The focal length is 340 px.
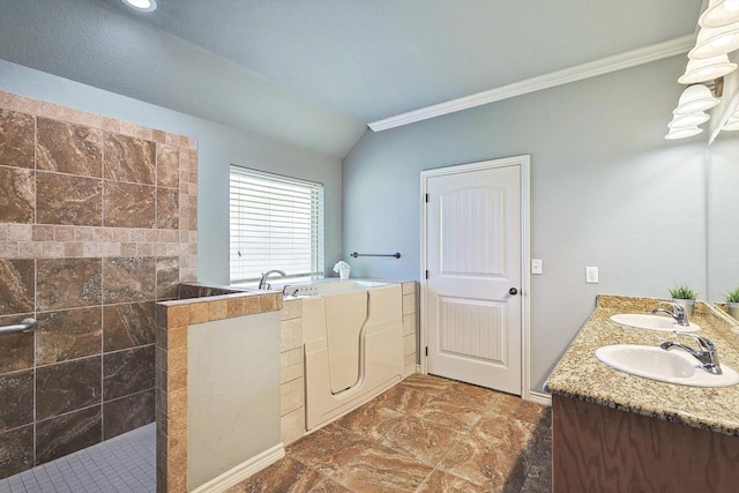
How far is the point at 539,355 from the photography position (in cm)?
278

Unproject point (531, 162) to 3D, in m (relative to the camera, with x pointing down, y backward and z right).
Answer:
(-0.69, -2.81, 1.33)

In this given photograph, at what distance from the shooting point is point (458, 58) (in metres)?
2.42

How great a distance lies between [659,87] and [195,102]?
330 cm

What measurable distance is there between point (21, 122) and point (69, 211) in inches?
20.7

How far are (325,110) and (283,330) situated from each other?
7.12 feet

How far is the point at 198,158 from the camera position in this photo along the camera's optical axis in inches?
108

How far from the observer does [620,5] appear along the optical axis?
6.23ft

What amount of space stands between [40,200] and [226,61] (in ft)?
4.78

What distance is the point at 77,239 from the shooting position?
2.14 metres

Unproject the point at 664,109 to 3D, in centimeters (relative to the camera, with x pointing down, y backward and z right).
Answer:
(-92, -230, 199)

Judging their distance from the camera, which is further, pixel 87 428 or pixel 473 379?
pixel 473 379

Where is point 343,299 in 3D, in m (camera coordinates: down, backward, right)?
(0.41, -2.64, -0.20)

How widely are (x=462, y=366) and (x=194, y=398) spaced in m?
2.29

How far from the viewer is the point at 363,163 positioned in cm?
386

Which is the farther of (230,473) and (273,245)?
(273,245)

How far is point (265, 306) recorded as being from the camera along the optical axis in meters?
2.00

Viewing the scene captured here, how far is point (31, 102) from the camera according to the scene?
1957 mm

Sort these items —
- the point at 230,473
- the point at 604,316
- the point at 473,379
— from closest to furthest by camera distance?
the point at 230,473, the point at 604,316, the point at 473,379

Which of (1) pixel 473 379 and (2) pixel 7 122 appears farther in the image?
(1) pixel 473 379

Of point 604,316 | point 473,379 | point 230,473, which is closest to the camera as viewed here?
point 230,473

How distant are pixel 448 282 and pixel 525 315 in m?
0.72

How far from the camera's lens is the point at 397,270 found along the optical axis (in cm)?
357
